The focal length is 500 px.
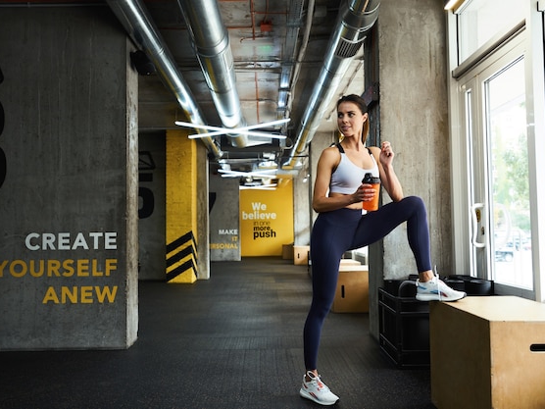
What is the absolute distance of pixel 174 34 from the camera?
18.0 ft

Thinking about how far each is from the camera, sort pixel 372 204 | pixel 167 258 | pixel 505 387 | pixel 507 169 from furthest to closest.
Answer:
pixel 167 258 > pixel 507 169 > pixel 372 204 > pixel 505 387

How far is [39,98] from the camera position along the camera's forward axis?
4146 millimetres

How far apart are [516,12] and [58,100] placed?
3.51 metres

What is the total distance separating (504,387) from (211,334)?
121 inches

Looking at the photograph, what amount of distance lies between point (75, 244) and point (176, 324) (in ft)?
5.05

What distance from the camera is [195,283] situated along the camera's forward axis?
944 centimetres

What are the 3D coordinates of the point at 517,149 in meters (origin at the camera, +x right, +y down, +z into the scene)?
(1.63, -0.37, 3.37)

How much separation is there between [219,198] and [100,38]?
13.0 m

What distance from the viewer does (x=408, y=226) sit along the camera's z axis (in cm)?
235

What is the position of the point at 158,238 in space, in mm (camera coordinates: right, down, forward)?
(-2394, 719, 10467)

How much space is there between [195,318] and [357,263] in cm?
270

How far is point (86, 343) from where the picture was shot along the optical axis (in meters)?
4.04

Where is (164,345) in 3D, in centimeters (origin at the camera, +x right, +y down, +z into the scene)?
(-90, 117, 416)

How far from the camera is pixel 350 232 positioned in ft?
8.14

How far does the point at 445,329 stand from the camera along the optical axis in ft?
7.71

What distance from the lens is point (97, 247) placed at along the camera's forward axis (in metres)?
4.12

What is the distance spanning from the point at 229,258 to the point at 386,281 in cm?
1321

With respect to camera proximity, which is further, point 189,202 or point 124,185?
point 189,202

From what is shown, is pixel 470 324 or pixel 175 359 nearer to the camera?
pixel 470 324

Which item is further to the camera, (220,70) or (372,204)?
(220,70)

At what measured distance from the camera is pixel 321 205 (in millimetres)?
2434

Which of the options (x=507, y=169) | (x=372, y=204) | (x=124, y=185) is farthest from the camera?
(x=124, y=185)
